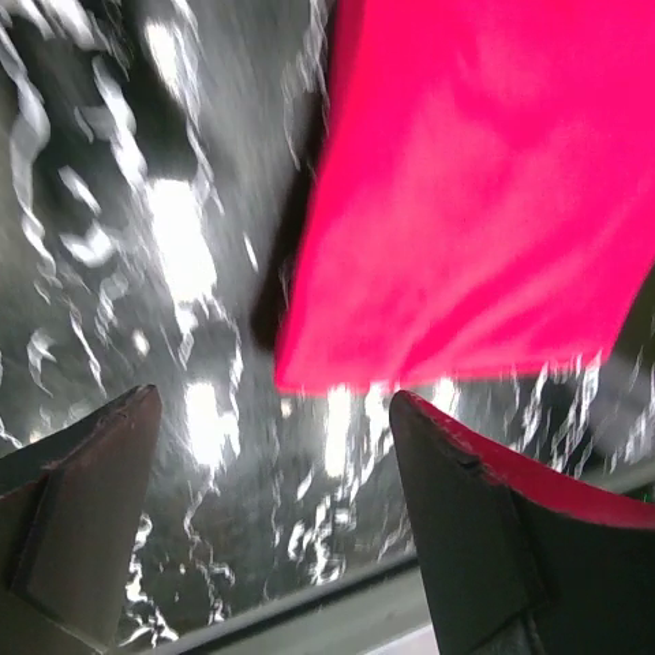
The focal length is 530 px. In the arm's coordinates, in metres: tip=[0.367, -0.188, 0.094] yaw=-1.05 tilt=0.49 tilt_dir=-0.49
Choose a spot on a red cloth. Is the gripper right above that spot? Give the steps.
Red cloth: pixel (517, 156)
Spot straight below the gripper: (190, 268)
Error right in the picture ≈ 0.138 m
Error up in the picture ≈ 0.036 m
Picture right, in the arm's axes = (cos(yaw), sin(yaw)) = (cos(-1.05), sin(-1.05)) = (0.498, -0.867)
Picture up, in the arm's axes = (-sin(yaw), cos(yaw)) = (0.867, 0.498)
Move = error right · picture right + error up · picture up = 0.138 · (0.498, -0.867) + 0.036 · (0.867, 0.498) = (0.100, -0.102) m
Target = tip + move = (0.367, -0.188) + (0.100, -0.102) = (0.467, -0.290) m
Distance to move = √(0.100² + (-0.102)²) = 0.143 m
Lined up (within 0.02 m)? 0.143 ≥ 0.02, so no
